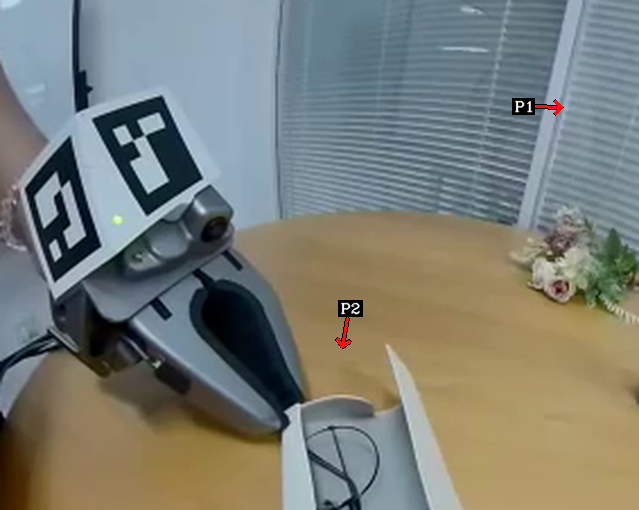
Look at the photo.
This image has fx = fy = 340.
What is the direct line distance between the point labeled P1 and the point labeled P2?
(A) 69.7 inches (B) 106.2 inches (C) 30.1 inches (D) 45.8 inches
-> (C)
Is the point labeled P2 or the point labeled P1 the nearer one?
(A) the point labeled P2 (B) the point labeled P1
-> (A)
